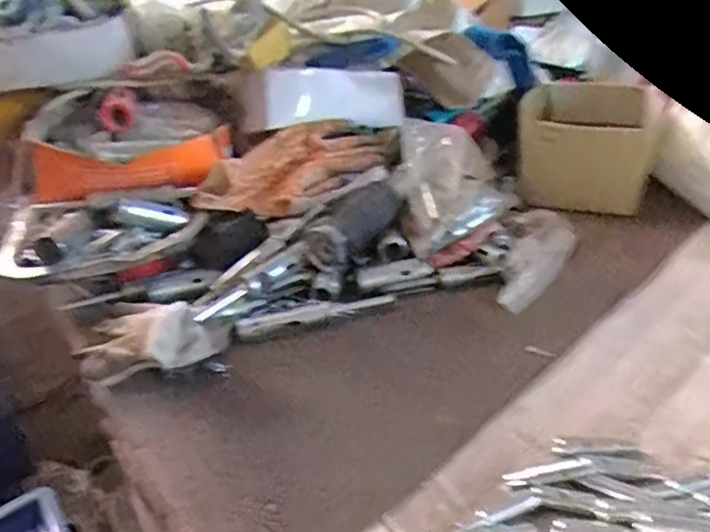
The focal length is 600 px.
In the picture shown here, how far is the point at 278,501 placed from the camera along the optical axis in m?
0.371

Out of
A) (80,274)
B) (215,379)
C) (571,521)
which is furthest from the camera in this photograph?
(80,274)

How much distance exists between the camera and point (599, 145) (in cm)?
65.8

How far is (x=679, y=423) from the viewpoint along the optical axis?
0.415 meters

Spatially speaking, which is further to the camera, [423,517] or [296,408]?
[296,408]

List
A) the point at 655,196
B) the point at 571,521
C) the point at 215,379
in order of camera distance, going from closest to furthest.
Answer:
the point at 571,521, the point at 215,379, the point at 655,196

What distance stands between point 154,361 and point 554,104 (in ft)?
1.889

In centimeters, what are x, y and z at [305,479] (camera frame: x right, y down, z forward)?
(-3.2, 13.7, 38.6)

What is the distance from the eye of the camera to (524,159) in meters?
0.684

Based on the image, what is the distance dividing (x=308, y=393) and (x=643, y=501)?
0.755ft

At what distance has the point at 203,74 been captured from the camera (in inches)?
27.51

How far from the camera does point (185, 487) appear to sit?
39.2 centimetres

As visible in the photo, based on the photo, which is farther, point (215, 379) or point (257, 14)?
point (257, 14)

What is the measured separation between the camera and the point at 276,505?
36.9 cm

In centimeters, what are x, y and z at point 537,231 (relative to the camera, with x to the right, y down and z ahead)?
(18.4, -3.5, 60.9)

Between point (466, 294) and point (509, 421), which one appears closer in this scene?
point (509, 421)

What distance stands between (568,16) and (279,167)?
664mm

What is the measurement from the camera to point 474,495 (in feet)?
1.228

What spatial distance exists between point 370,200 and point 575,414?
0.285m

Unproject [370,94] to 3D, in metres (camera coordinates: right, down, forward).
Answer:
(0.018, -0.207, 0.730)

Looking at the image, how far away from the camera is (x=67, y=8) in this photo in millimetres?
770

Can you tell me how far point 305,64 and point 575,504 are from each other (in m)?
0.507

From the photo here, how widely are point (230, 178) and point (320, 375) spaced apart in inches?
8.52
